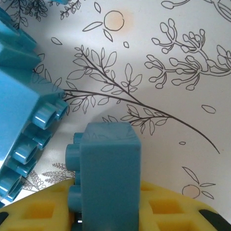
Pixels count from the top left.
Q1. How much extra depth does point <175, 31> have over the small blue brick at <108, 165>?
A1. 2.5 cm

Q2. I want to know how far point <229, 201> is from the camera.
A2. 9.8 cm

Q3. Which is the more distant of point <125, 110> and point <134, 192>?
A3. point <125, 110>

Q4. Compute the norm of the vector from the small blue brick at <108, 165> to point <229, 201>.
A4. 7.4 cm

Q5. I'm wondering how far point <175, 31> is from point <219, 195>.
A5. 8.1 cm

Q6. How far into the scene is point <219, 195>, counting from the camera?
A6. 9.8 cm

Q7. What's the distance from my viewpoint to point <36, 118>?
A7. 6.4 cm

Q8. Give the depth of point <79, 170> relative to the camera.
A8. 7.0 cm

